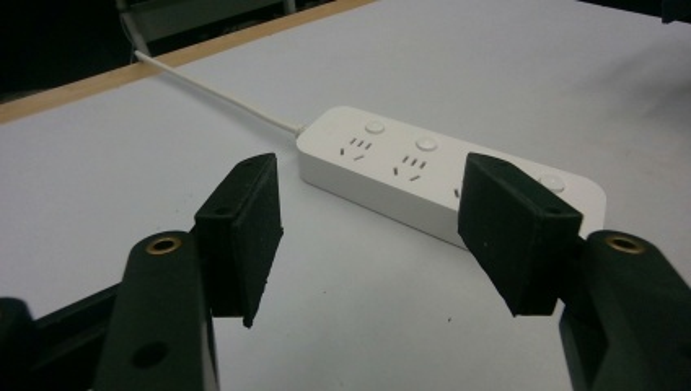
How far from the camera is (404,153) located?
25.2cm

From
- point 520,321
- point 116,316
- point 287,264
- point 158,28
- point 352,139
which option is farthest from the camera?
point 158,28

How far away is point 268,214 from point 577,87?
15.37 inches

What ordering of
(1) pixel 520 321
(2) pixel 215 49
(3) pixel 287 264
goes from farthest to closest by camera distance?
(2) pixel 215 49 → (3) pixel 287 264 → (1) pixel 520 321

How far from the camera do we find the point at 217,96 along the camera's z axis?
1.200 feet

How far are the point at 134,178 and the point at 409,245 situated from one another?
9.13 inches

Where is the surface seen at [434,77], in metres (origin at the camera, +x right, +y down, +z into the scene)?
(0.097, -0.130, 0.388)

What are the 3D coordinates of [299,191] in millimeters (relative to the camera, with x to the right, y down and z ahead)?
(-36, -3, 274)

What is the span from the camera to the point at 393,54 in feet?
1.42

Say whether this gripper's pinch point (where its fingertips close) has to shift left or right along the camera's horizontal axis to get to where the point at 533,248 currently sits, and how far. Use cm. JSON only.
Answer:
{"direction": "right", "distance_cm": 3.1}

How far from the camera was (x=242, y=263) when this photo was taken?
79 millimetres

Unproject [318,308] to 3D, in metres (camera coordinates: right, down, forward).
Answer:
(-0.016, 0.065, 0.204)

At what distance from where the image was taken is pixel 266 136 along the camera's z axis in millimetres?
326

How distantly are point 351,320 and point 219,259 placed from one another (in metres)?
0.14

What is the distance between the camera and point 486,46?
43.9cm

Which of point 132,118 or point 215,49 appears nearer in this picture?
point 132,118

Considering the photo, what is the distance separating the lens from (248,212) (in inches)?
3.18

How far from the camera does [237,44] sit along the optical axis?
491 mm

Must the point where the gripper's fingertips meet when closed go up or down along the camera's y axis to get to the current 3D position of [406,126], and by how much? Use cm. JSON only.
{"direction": "up", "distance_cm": 5.6}

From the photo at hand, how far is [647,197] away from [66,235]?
16.55 inches

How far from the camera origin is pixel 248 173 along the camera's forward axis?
0.316 ft

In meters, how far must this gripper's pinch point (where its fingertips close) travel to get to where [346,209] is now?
0.15

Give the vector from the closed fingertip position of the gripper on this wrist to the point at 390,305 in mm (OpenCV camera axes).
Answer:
(16, 61, 93)

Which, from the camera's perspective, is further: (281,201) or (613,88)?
(613,88)

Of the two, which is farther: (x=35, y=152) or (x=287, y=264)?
(x=35, y=152)

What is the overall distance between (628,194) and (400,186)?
17.3 cm

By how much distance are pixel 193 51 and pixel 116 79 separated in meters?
0.10
